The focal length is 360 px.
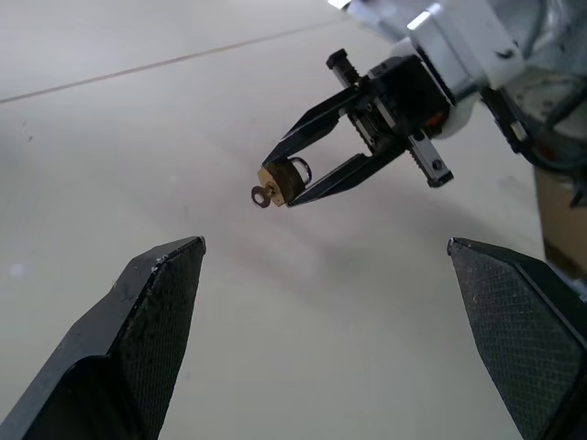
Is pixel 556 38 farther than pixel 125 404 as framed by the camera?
Yes

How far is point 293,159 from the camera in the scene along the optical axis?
228mm

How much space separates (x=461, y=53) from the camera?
16.9cm

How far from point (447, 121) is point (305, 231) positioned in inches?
4.24

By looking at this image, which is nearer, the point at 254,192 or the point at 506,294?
the point at 506,294

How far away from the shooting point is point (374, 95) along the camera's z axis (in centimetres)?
18.2

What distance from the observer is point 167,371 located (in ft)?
0.245

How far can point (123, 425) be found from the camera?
0.206ft

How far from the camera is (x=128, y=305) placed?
0.211 ft

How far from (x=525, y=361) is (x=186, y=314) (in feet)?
0.237

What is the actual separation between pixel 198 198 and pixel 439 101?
0.493ft

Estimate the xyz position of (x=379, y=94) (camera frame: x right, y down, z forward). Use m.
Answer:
(0.042, -0.064, 0.181)

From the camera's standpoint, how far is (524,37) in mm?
175

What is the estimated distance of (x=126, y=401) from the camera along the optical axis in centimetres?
6.1

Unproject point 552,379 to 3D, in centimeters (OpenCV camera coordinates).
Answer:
(4.5, 2.7, 6.2)

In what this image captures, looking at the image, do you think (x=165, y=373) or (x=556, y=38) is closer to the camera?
(x=165, y=373)

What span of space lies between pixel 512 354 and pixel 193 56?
37.2 cm

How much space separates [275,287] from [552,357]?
0.517ft

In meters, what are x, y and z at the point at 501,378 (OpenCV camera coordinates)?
(0.043, 0.033, 0.074)

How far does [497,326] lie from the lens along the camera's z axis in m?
0.077

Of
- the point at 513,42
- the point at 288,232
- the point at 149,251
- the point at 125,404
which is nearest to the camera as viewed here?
the point at 125,404

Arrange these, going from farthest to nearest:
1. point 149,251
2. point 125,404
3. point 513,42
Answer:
point 513,42 → point 149,251 → point 125,404

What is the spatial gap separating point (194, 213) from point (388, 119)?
0.410ft
